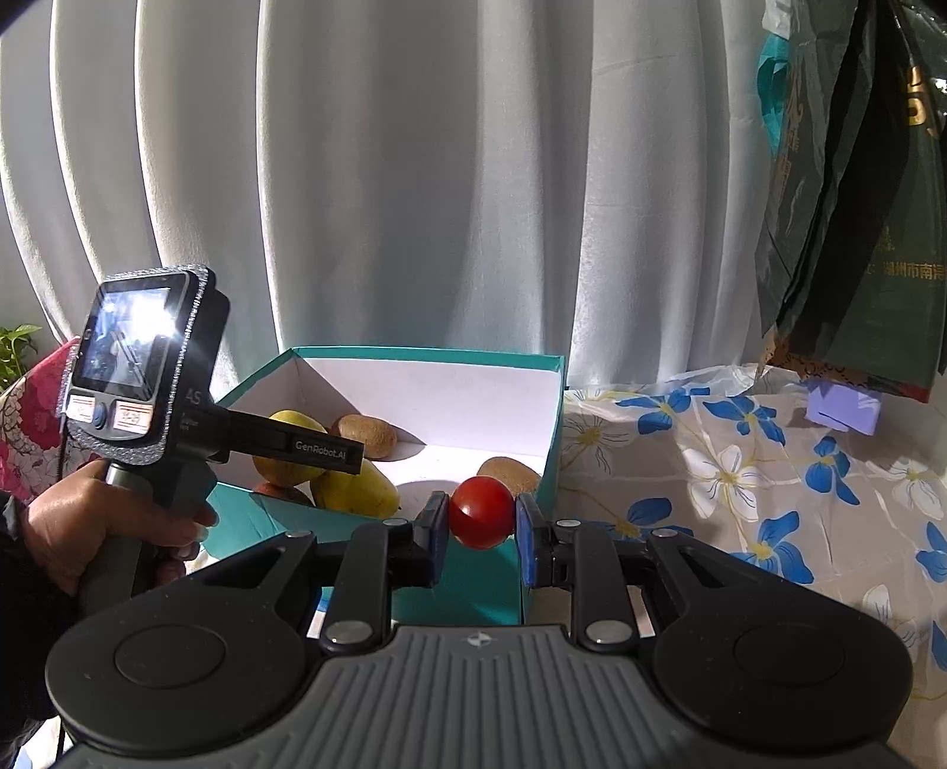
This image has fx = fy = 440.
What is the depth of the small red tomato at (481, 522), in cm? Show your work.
True span ≈ 2.3 cm
Edge pixels: (481, 476), (481, 549)
Span in the image = 549 - 476 = 73 px
Distance from the camera = focal length * true span / span in the image = 440 * 2.3 / 73 = 13.9 cm
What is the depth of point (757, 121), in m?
0.337
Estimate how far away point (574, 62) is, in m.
0.345
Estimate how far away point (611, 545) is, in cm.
8.5
